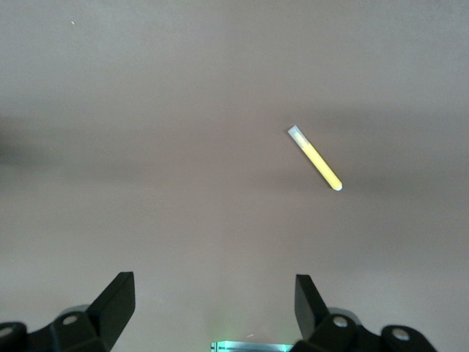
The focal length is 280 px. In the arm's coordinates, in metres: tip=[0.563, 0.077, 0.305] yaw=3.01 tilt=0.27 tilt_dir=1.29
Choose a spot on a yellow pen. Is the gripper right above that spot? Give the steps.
Yellow pen: pixel (315, 158)
Going straight down, the gripper lands at: (234, 142)
Gap right in the picture ≈ 0.126 m
Gap up in the picture ≈ -0.021 m
Picture right, in the arm's axes = (cos(yaw), sin(yaw)) = (cos(3.01), sin(3.01)) = (-0.991, 0.131)
Picture up, in the arm's axes = (-sin(yaw), cos(yaw)) = (-0.131, -0.991)
Move = gap right × picture right + gap up × picture up = 0.126 × (-0.991, 0.131) + (-0.021) × (-0.131, -0.991) = (-0.122, 0.037) m
Target = tip + move = (0.563, 0.077) + (-0.122, 0.037) = (0.441, 0.114) m
Distance to move = √((-0.122)² + 0.037²) = 0.127 m
Lined up (within 0.02 m)? 0.127 ≥ 0.02, so no
